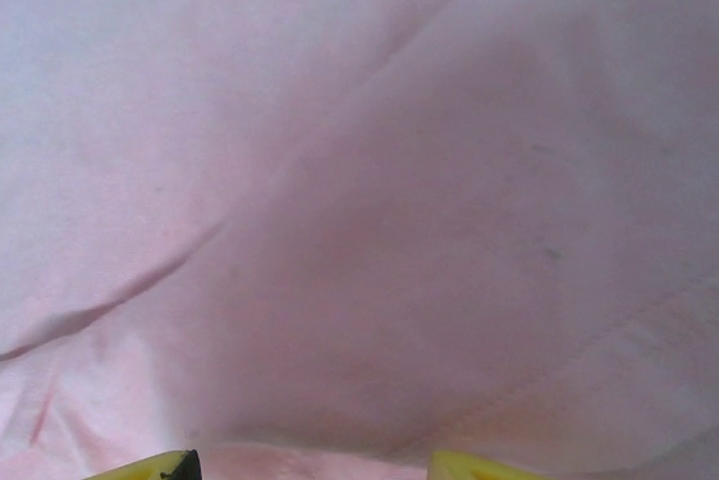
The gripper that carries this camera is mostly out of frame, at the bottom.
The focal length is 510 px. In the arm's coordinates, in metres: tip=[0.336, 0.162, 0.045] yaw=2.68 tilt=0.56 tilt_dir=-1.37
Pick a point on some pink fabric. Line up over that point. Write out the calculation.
Pink fabric: pixel (323, 229)
Where the gripper would land: (364, 423)
Offset right in the picture ≈ -0.011 m
Offset up in the picture ≈ 0.048 m
Picture right, in the arm's axes = (cos(yaw), sin(yaw)) = (cos(2.68), sin(2.68)) = (-0.895, 0.445)
Picture up, in the arm's axes = (-sin(yaw), cos(yaw)) = (-0.445, -0.895)
Move = offset right * picture right + offset up * picture up = -0.011 * (-0.895, 0.445) + 0.048 * (-0.445, -0.895) = (-0.012, -0.048) m
Goal = tip + move = (0.336, 0.162) + (-0.012, -0.048) = (0.324, 0.114) m
Length of the move = sqrt((-0.012)^2 + (-0.048)^2) = 0.049 m
Lined up before moving (within 0.02 m)? 0.049 >= 0.02, so no
